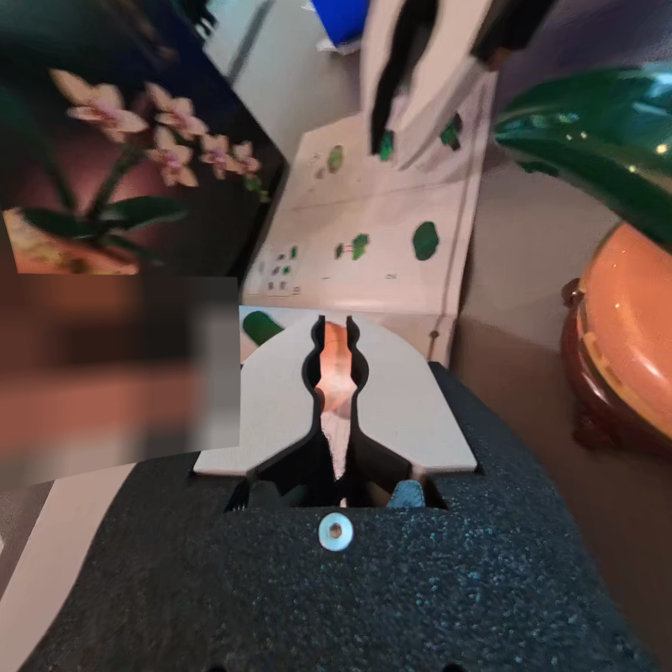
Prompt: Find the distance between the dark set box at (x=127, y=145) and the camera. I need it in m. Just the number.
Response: 0.175

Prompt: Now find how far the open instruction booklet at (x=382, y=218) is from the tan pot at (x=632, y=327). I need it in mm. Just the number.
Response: 166

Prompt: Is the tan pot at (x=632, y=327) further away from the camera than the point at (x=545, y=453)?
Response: No

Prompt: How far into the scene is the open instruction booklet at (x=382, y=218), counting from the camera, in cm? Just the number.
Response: 20.6

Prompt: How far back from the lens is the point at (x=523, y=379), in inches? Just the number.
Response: 5.3

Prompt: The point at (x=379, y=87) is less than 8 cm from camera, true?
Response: No

